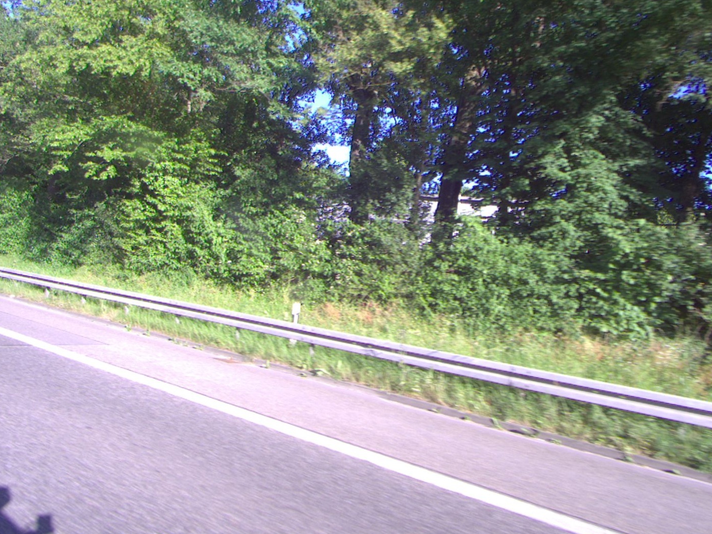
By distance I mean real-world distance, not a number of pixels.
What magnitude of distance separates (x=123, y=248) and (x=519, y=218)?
1345 cm

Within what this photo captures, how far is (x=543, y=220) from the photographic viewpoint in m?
12.2

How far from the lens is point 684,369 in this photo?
8559 mm

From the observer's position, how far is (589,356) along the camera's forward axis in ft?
31.9

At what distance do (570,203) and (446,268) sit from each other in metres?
3.26

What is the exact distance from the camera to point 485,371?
764cm

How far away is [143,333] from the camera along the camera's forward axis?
11667 millimetres

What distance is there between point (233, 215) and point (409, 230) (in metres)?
6.77

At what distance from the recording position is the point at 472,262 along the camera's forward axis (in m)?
11.6

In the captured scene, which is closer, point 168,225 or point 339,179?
point 339,179

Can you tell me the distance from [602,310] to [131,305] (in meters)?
10.9

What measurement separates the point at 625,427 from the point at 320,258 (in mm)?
9259

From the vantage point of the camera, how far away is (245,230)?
16.2 m

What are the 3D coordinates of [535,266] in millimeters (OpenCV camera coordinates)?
(4052, -9, 11279)

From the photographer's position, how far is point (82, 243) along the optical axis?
20204mm

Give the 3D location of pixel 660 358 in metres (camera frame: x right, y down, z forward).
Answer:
(5.54, 1.60, 8.96)

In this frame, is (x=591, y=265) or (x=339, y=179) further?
(x=339, y=179)

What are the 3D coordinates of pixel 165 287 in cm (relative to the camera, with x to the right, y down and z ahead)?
(-634, 66, 1669)

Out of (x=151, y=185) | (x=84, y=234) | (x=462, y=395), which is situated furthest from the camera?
(x=84, y=234)

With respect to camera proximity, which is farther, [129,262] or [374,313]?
[129,262]

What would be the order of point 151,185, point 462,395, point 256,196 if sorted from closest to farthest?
point 462,395, point 256,196, point 151,185

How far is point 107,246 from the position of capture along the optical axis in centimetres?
1965

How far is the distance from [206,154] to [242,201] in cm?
227
